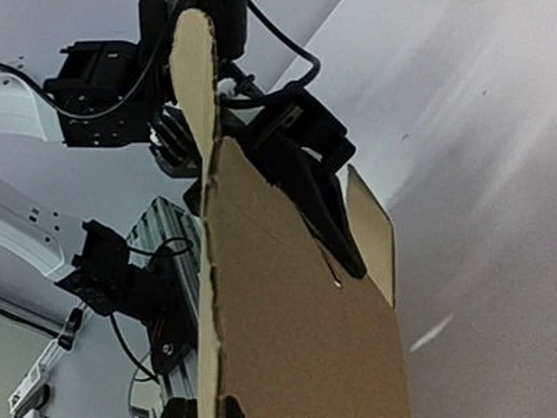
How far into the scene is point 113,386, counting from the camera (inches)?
23.5
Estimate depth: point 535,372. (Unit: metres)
0.262
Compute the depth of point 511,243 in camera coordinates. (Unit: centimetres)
31.6
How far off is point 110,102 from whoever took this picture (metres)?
0.310
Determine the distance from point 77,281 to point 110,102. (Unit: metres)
0.259
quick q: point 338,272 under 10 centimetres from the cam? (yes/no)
No
